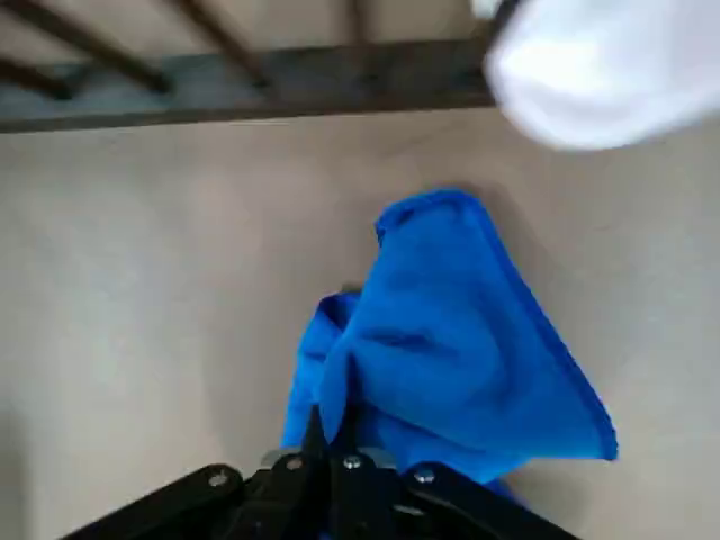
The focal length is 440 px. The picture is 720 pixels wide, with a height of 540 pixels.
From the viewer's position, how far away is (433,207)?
0.17 metres

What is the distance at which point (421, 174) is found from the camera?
0.18 meters

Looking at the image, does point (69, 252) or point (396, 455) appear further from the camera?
point (69, 252)

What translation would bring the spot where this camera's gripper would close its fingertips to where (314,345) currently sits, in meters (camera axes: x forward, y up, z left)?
(0.010, 0.027, 0.009)

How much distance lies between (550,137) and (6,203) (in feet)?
0.77

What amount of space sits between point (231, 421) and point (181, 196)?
0.10 meters

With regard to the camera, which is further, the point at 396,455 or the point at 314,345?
the point at 314,345

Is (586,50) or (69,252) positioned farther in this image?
(69,252)

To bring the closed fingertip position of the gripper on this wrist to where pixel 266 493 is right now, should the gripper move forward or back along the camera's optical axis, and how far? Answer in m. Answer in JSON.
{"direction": "back", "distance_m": 0.061}

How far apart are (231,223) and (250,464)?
4.37 inches

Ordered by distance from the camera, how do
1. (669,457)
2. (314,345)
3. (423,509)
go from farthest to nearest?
(669,457)
(314,345)
(423,509)

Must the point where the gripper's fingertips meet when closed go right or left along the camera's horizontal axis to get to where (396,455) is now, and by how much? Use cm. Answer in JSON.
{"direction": "right", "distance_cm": 2.0}

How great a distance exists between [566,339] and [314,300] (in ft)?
0.36

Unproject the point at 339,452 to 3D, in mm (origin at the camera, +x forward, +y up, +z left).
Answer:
(123, -51, 6)

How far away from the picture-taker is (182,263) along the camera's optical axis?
18.9cm

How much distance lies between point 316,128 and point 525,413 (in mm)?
134

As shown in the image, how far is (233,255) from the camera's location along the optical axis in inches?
7.38

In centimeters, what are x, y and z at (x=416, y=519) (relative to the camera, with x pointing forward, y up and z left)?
(9.6, -5.5, -1.2)

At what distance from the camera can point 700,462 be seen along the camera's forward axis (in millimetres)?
189

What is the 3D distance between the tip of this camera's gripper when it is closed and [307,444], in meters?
0.04

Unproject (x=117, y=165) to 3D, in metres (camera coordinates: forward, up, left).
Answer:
(0.185, 0.045, 0.104)

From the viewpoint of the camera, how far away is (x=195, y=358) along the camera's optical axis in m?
0.20

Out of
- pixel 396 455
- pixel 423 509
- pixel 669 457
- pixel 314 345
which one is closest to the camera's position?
pixel 423 509

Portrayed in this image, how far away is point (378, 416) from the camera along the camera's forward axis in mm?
147

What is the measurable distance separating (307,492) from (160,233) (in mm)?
133

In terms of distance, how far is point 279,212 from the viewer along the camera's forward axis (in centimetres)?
18.4

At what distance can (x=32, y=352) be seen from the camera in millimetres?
199
